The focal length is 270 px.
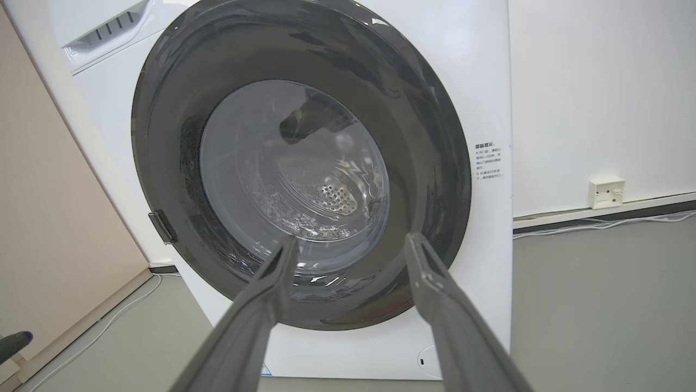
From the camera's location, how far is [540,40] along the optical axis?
62.9 centimetres

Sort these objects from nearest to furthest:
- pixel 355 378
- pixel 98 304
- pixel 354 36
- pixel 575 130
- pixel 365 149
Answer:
pixel 354 36 → pixel 365 149 → pixel 355 378 → pixel 575 130 → pixel 98 304

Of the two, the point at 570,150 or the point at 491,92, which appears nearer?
the point at 491,92

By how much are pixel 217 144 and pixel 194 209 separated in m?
0.114

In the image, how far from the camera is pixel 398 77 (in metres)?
0.260

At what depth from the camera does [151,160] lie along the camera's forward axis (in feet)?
1.242

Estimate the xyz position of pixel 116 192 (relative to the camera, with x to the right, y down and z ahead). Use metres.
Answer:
(-0.892, -0.018, 0.993)

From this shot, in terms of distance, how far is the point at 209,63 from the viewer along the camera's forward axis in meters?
0.312

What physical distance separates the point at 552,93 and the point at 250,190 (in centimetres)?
78.7

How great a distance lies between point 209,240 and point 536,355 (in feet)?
2.173

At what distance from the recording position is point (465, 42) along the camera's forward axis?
10.41 inches

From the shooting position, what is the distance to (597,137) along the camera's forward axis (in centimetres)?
71.0

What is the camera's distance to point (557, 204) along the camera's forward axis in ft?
2.716

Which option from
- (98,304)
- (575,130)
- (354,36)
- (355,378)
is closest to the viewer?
(354,36)

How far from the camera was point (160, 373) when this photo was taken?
676 mm

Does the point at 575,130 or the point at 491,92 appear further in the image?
the point at 575,130

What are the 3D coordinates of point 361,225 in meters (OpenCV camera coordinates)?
(0.020, 0.041, 0.388)

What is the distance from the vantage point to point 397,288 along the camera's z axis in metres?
0.367

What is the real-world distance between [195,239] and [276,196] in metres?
0.154

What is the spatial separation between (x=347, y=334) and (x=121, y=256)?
1061mm

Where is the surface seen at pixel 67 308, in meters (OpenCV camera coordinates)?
(-0.941, 0.375, 0.839)

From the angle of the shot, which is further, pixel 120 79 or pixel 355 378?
pixel 355 378

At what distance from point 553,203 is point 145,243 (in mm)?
1537
